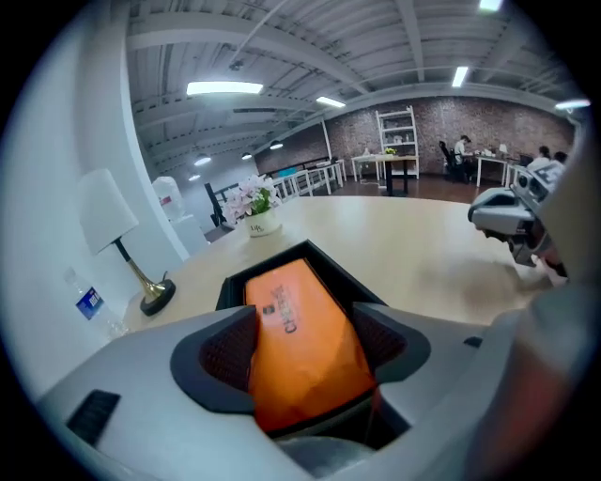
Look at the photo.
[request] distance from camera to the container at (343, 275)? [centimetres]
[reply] 13.3
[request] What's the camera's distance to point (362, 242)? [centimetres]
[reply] 31.4
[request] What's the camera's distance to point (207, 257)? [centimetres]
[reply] 45.4
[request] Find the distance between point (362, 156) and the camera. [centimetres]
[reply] 384.3
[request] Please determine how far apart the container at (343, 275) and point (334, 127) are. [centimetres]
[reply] 567.4
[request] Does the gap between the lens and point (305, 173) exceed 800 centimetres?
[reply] no
